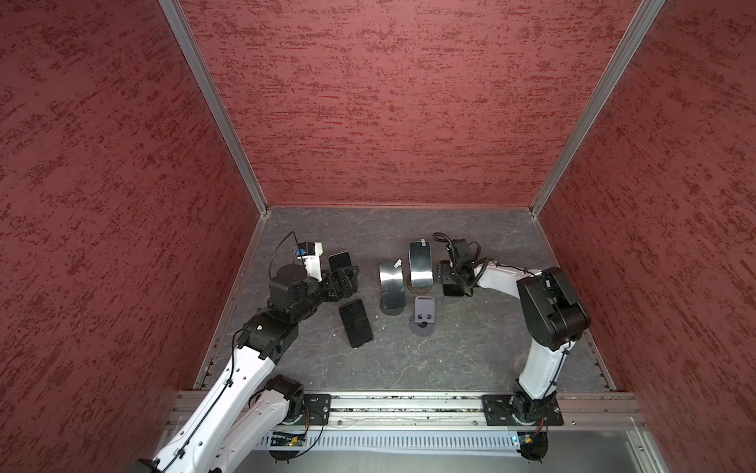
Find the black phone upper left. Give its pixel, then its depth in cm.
(337, 262), 91.2 cm
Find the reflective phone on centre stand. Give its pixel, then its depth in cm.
(393, 302), 88.5 cm
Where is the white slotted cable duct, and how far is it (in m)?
(292, 443), 0.728 m
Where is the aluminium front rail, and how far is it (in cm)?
(346, 408), 77.0 cm
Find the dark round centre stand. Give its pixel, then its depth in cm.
(393, 312), 92.4 cm
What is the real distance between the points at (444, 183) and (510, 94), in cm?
39.1
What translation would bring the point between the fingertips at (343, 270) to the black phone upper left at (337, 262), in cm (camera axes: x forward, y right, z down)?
17.1, -4.5, -0.5
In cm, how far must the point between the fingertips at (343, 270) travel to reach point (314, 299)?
14.3
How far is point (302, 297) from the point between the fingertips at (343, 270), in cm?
18.7
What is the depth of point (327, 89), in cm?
87.0
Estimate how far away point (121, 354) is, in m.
0.605
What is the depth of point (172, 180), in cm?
74.4
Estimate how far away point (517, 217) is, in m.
1.205
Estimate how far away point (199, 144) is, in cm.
85.4
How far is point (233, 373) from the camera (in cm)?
46.7
